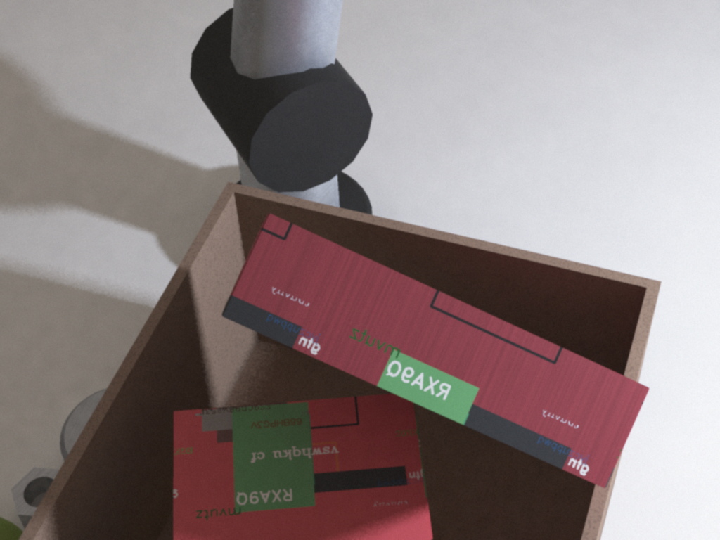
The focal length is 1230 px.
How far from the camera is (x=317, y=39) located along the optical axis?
851 mm

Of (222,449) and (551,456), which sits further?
(222,449)

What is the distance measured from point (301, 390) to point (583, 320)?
9.20 inches

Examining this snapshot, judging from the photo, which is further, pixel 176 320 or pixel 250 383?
pixel 250 383

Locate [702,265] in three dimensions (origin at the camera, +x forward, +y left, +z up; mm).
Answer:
(1011, -281, 4)

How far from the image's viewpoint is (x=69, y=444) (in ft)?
2.88

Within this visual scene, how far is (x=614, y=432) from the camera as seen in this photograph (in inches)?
24.30

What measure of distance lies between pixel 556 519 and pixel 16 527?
0.37 metres

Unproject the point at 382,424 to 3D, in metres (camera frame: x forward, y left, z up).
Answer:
(0.728, -0.013, -0.091)

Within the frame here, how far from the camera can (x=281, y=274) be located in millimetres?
601

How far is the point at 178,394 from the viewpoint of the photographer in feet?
2.75

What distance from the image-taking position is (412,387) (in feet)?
1.99

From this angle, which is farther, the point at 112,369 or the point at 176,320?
the point at 112,369

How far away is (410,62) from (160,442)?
51.8 centimetres

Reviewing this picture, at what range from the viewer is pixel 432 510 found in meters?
0.87

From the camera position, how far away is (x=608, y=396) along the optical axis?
0.62 meters

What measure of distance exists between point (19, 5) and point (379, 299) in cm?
81.5
